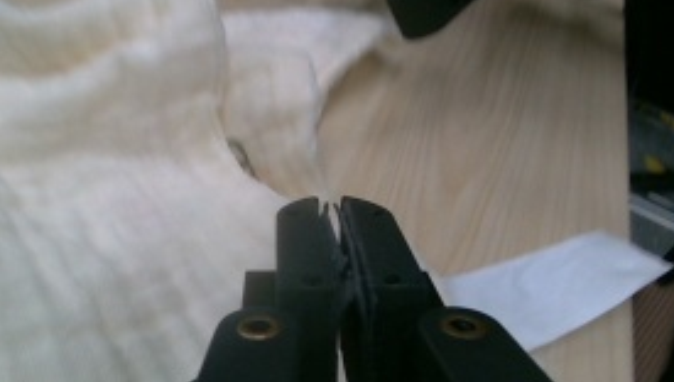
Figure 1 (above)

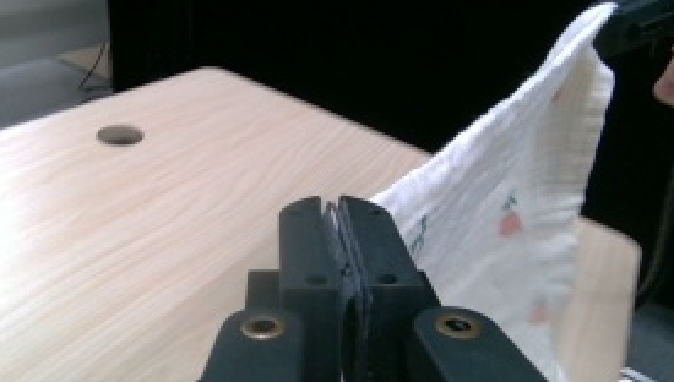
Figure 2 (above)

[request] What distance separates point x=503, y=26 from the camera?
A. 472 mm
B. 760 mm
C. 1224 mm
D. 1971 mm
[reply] C
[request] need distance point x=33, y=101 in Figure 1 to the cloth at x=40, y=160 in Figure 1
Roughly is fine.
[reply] 18 mm
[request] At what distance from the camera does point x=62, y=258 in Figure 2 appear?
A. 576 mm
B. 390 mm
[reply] B
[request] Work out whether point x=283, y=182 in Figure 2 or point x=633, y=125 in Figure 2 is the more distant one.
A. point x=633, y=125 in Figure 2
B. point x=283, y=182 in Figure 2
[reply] A
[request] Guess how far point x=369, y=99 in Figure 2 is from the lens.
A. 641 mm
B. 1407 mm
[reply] B
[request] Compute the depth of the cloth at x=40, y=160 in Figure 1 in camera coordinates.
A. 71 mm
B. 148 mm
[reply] B
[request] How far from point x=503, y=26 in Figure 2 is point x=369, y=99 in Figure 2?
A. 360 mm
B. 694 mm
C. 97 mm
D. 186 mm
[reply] A
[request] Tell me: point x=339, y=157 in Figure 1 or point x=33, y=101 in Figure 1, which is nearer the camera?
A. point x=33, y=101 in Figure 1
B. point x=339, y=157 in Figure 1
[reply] A
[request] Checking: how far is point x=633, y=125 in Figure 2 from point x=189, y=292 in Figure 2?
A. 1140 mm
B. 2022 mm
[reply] A
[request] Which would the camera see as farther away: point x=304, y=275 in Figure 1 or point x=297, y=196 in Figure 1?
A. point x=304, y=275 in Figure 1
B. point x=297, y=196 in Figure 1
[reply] B
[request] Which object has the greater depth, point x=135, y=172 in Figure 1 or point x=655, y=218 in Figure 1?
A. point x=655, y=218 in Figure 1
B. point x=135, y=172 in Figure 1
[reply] A
